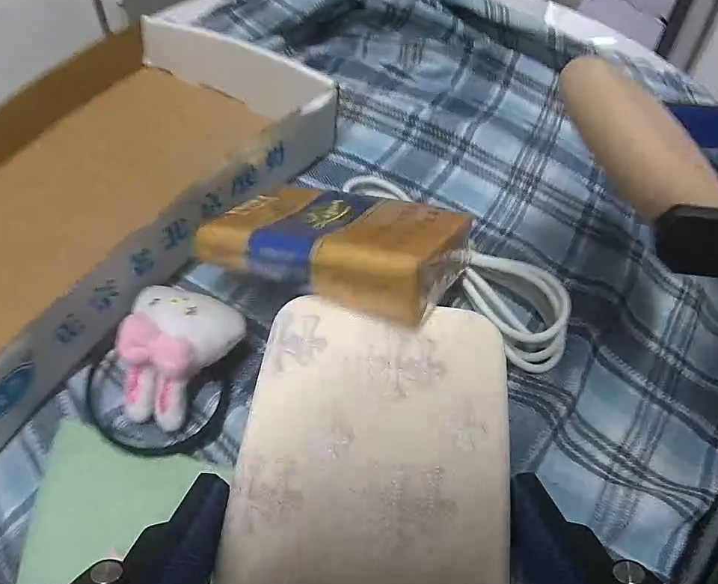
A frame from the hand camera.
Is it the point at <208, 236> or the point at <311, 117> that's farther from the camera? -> point at <311, 117>
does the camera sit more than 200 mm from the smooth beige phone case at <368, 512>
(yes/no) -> No.
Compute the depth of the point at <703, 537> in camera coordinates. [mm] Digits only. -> 122
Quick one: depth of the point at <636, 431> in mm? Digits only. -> 150
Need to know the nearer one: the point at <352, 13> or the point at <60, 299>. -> point at <60, 299>
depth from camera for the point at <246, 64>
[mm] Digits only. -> 232
